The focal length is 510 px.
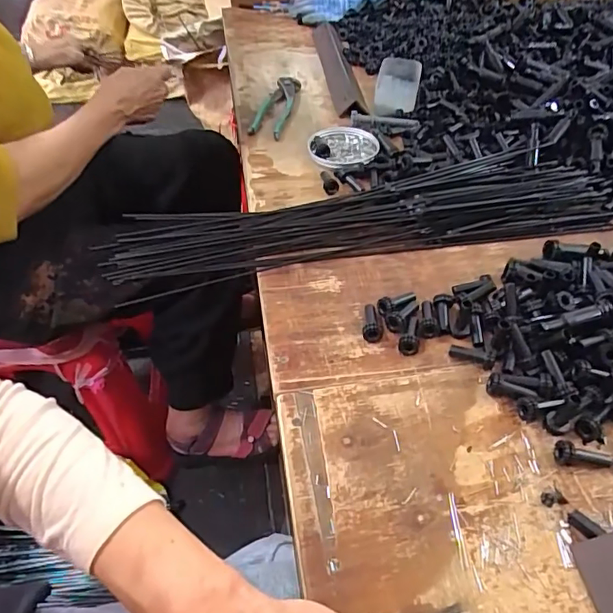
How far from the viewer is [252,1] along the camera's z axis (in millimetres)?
1033

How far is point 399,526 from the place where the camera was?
0.35m

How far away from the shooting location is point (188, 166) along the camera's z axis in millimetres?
885

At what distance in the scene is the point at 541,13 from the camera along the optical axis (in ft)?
2.76

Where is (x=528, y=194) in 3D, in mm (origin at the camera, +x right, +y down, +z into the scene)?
(254, -128, 563)

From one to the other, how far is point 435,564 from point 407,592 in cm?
2.6

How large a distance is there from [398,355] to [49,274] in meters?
0.53

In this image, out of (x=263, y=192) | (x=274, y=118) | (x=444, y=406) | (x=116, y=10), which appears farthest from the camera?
(x=116, y=10)

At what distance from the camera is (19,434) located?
36.0 cm

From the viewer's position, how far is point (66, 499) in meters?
0.34

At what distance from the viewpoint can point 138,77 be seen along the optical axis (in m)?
0.70

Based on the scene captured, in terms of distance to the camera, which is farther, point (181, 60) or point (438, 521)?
point (181, 60)

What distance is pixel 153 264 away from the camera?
52.3cm

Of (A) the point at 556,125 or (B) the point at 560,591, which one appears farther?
(A) the point at 556,125

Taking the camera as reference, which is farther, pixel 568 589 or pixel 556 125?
pixel 556 125

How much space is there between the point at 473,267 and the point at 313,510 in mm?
295

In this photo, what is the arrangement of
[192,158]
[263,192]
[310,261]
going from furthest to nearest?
1. [192,158]
2. [263,192]
3. [310,261]

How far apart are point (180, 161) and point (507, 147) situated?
542 millimetres

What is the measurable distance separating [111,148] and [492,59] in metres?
0.62

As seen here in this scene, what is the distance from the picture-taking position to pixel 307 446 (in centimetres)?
38.5

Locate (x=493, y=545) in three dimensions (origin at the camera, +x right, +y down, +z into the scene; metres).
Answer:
(0.124, 0.157, 0.335)

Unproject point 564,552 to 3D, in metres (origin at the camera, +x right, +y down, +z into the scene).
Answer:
(0.169, 0.162, 0.331)

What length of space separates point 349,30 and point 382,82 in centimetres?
18.7
